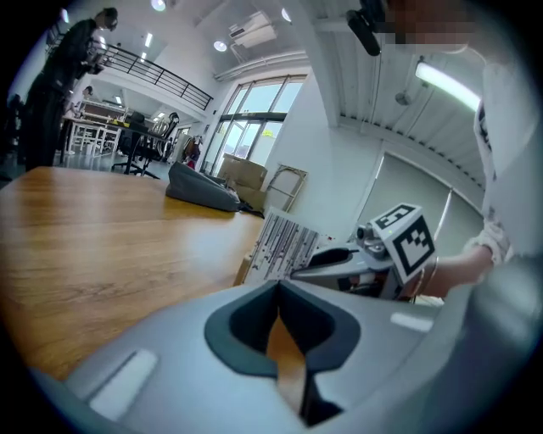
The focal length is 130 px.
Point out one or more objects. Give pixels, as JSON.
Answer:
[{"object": "white card", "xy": [284, 241]}]

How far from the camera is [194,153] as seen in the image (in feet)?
13.508

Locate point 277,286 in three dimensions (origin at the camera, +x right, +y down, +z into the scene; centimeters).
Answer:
(0.4, 5.7, 9.9)

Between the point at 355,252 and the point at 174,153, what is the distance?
6.157 meters

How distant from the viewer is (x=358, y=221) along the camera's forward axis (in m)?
2.136

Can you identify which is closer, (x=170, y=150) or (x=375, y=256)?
(x=375, y=256)

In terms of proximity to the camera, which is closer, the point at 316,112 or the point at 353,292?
the point at 353,292

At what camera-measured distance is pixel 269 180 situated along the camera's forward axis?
110.19 inches

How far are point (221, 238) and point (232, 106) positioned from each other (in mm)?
5788

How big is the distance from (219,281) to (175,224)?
198mm

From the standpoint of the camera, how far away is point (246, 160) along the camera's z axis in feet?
6.923

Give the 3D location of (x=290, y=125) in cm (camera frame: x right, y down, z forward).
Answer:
(40.1, -213.4, 256.5)

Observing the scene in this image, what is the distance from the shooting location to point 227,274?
0.212 m

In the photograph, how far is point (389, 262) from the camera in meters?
0.116

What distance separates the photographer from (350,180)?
6.819 ft

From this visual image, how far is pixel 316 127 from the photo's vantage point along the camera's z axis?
229.7cm

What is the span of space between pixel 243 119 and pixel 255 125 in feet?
2.134

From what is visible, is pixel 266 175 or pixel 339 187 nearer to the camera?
pixel 339 187
